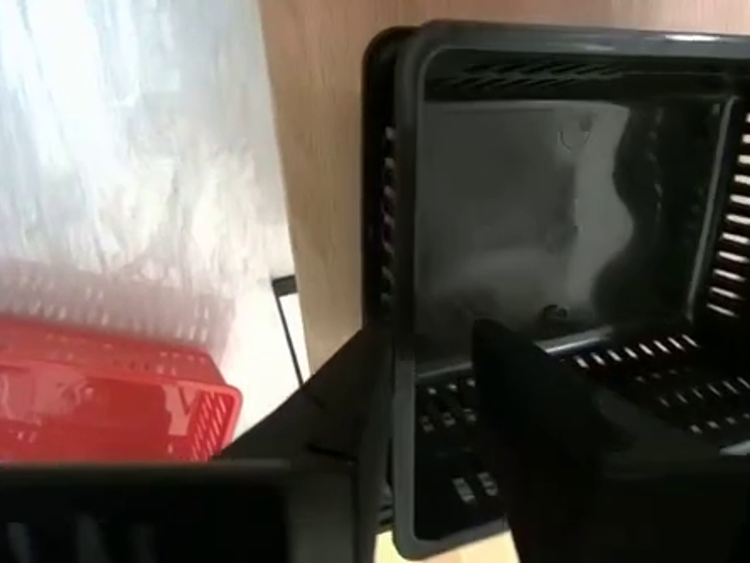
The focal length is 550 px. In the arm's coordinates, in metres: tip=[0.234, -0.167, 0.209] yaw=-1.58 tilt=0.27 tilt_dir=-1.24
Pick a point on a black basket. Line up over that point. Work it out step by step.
Black basket: pixel (637, 189)
Going straight down, the gripper lands at: (368, 256)
Error right in the image ≈ 0.100 m
Error up in the image ≈ 0.019 m
Image right, in the arm's axes = (cos(yaw), sin(yaw)) = (cos(-1.58), sin(-1.58)) = (-0.009, -1.000)
Image up, in the arm's axes = (-sin(yaw), cos(yaw)) = (1.000, -0.009)
Move = error right * image right + error up * image up = 0.100 * (-0.009, -1.000) + 0.019 * (1.000, -0.009) = (0.018, -0.100) m
New position = tip + move = (0.234, -0.167) + (0.018, -0.100) = (0.252, -0.267) m
Distance to move = sqrt(0.018^2 + (-0.100)^2) = 0.102 m
Lined up before moving (within 0.02 m)? 0.102 >= 0.02, so no
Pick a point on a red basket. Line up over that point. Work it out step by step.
Red basket: pixel (9, 391)
Going straight down, the gripper lands at: (368, 256)
Error right in the image ≈ -0.171 m
Error up in the image ≈ -0.105 m
Image right, in the arm's axes = (cos(yaw), sin(yaw)) = (cos(-1.58), sin(-1.58)) = (-0.009, -1.000)
Image up, in the arm's axes = (-sin(yaw), cos(yaw)) = (1.000, -0.009)
Move = error right * image right + error up * image up = -0.171 * (-0.009, -1.000) + (-0.105) * (1.000, -0.009) = (-0.103, 0.172) m
New position = tip + move = (0.234, -0.167) + (-0.103, 0.172) = (0.131, 0.005) m
Distance to move = sqrt((-0.103)^2 + 0.172^2) = 0.200 m
Lined up before moving (within 0.02 m)? 0.200 >= 0.02, so no
